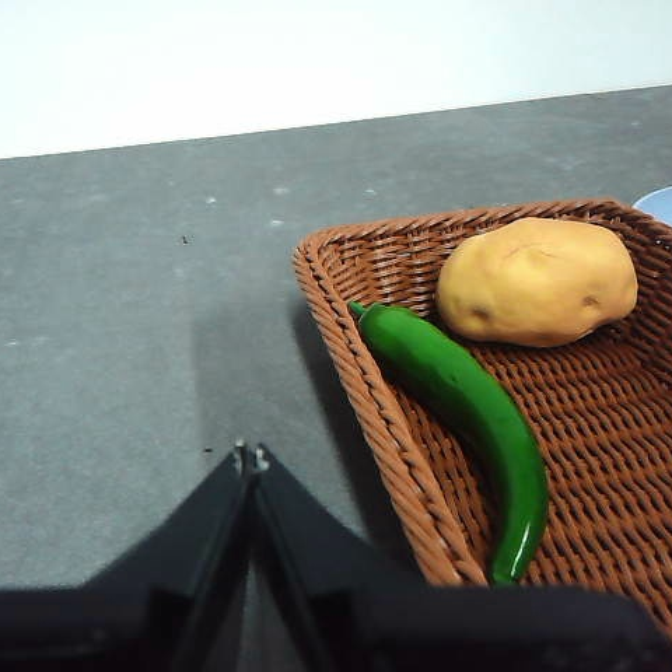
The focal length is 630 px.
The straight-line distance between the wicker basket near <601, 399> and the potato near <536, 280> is 6 centimetres.
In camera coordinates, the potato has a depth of 30 centimetres.
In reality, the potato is 6 centimetres wide.
